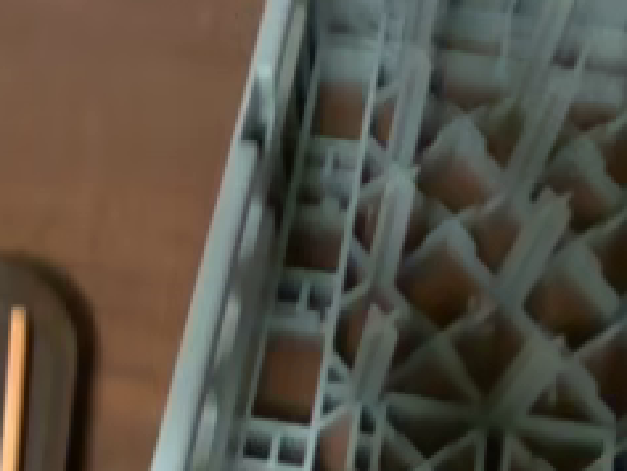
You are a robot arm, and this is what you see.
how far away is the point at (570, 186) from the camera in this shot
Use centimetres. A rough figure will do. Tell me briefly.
The point at (570, 186) has a depth from the camera of 40cm.
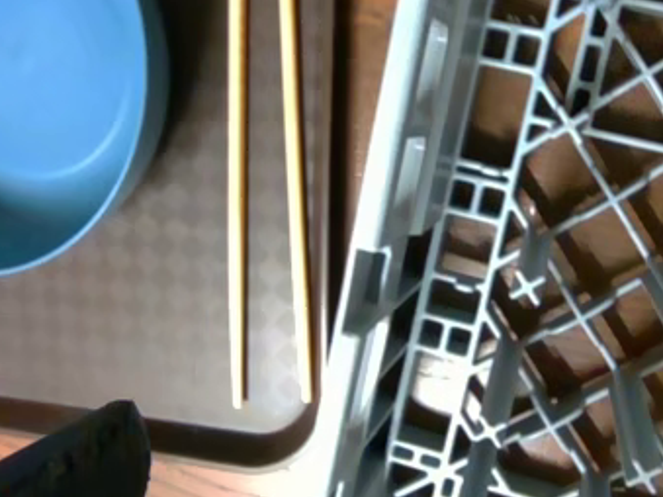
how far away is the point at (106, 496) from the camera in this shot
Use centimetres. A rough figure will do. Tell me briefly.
The point at (106, 496) has a depth from the camera of 9cm.
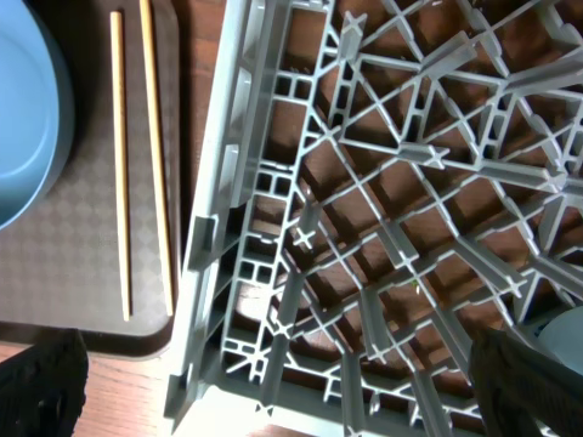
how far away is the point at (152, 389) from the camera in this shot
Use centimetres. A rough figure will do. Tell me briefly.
The point at (152, 389) has a depth from the camera of 34cm.
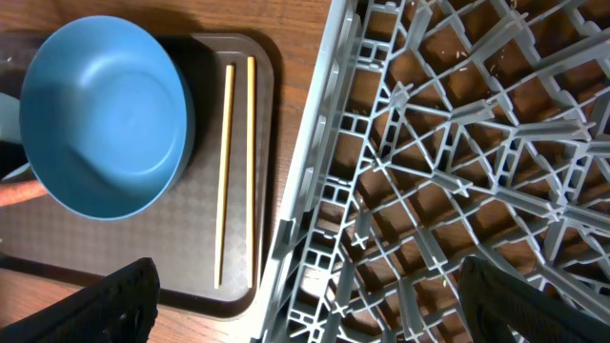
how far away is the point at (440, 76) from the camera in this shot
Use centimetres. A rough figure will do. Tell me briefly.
The point at (440, 76) has a depth from the camera of 26cm.
